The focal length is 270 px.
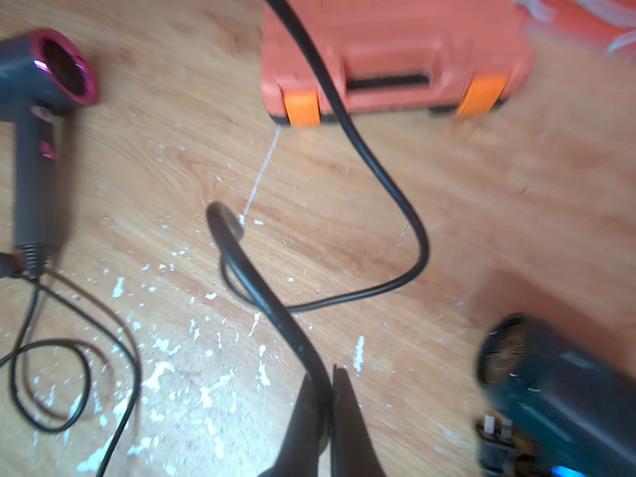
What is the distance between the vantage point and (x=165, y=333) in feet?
0.891

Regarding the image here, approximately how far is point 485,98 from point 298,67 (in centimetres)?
19.3

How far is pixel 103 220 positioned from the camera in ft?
1.024

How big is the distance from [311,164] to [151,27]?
0.321m

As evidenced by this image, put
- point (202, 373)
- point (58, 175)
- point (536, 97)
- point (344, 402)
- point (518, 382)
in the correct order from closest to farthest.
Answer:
point (344, 402), point (518, 382), point (202, 373), point (536, 97), point (58, 175)

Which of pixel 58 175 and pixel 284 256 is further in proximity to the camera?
pixel 58 175

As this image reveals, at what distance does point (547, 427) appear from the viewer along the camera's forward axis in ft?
0.556

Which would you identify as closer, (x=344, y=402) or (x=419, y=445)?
(x=344, y=402)

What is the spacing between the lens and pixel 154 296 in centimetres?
28.3

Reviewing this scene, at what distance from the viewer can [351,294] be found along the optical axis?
26.1 cm

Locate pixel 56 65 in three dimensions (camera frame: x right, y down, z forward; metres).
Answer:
(-0.304, -0.187, 0.316)

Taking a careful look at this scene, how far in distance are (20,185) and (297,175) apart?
29.2 cm

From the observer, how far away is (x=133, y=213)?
31.0cm

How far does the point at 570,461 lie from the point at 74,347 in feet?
1.354

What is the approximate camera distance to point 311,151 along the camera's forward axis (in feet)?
1.005

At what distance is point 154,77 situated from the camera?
0.361 meters

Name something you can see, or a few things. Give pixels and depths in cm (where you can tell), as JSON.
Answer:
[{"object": "cord", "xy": [365, 148]}, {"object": "dark grey hair dryer", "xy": [31, 124], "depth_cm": 30.5}]

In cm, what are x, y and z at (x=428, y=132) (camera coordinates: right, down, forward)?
(12.5, -11.2, 29.6)
